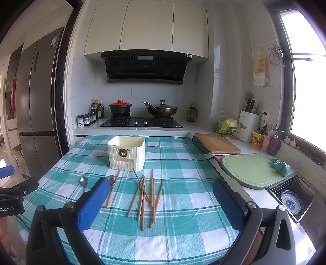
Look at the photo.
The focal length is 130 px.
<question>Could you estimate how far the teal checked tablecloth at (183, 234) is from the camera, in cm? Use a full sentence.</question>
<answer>The z-distance from the camera to the teal checked tablecloth at (183, 234) is 27.1 cm.</answer>
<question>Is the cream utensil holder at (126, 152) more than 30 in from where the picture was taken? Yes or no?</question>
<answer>No</answer>
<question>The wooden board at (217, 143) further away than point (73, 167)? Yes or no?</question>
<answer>Yes</answer>
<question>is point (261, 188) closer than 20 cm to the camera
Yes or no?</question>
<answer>No</answer>
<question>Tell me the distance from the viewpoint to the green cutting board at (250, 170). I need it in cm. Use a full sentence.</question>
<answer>The camera is separated from the green cutting board at (250, 170) by 44.9 cm.</answer>
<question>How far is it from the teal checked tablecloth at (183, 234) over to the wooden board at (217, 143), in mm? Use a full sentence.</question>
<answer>The straight-line distance between the teal checked tablecloth at (183, 234) and the wooden board at (217, 143) is 610 mm.</answer>
